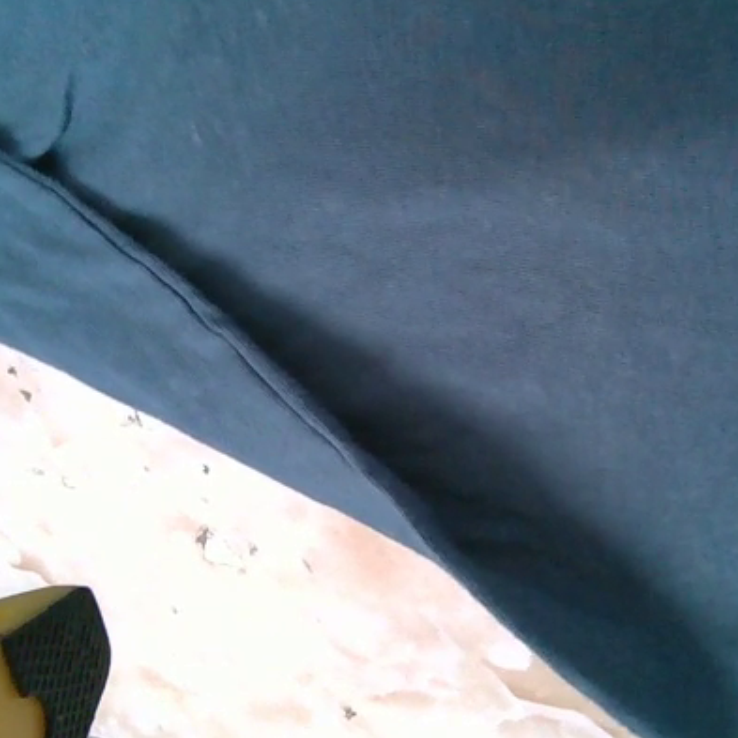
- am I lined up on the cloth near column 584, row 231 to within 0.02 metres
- No.
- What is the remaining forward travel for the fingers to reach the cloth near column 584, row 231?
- 0.054 metres.
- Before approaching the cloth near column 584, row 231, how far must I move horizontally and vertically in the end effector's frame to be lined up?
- Right by 0.021 metres; up by 0.034 metres.
